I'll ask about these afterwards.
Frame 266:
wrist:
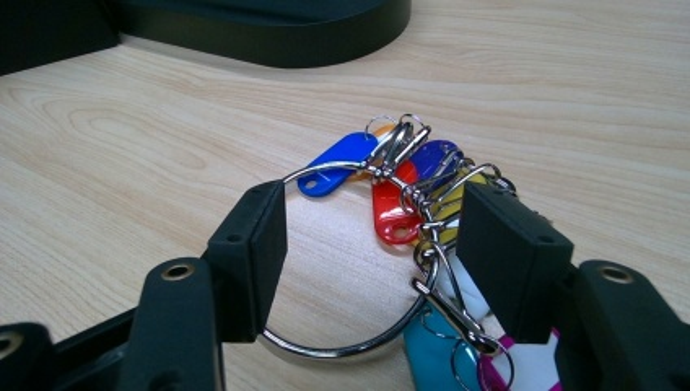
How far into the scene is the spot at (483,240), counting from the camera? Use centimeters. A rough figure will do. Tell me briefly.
Looks like 8 cm.
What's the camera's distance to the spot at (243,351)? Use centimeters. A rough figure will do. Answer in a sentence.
It's roughly 13 cm from the lens.
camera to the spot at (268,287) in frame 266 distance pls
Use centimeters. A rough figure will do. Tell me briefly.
Estimated at 8 cm.
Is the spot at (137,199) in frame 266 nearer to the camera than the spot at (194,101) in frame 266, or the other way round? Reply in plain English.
The spot at (137,199) in frame 266, by the look of it.
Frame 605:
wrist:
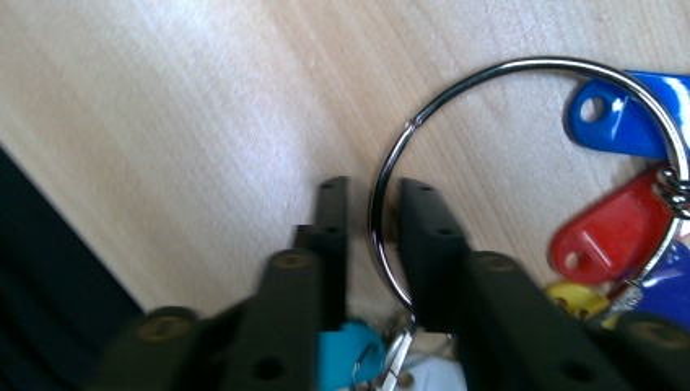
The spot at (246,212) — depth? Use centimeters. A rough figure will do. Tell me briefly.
11 cm, roughly.
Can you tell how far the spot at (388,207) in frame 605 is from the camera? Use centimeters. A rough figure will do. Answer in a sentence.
The depth is 11 cm.
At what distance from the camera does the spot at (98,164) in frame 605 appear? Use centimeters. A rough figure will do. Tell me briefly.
Looks like 11 cm.
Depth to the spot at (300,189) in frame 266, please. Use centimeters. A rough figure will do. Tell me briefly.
Looks like 17 cm.
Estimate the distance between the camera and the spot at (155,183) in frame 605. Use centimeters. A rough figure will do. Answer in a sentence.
The camera is 11 cm from the spot at (155,183) in frame 605.
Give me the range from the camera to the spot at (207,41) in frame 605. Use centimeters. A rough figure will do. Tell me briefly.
Looks like 10 cm.
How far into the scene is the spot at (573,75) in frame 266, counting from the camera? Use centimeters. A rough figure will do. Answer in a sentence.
The depth is 21 cm.
